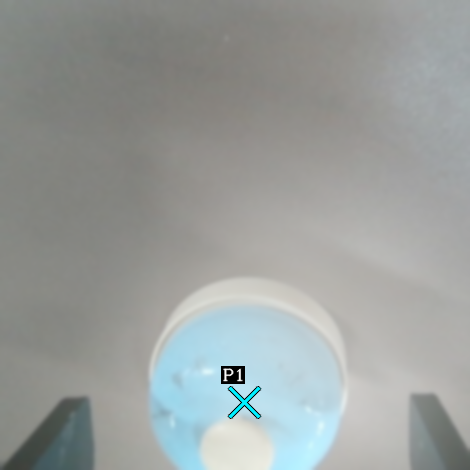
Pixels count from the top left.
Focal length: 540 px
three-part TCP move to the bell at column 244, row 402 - Left 0 cm; up 1 cm; back 2 cm.
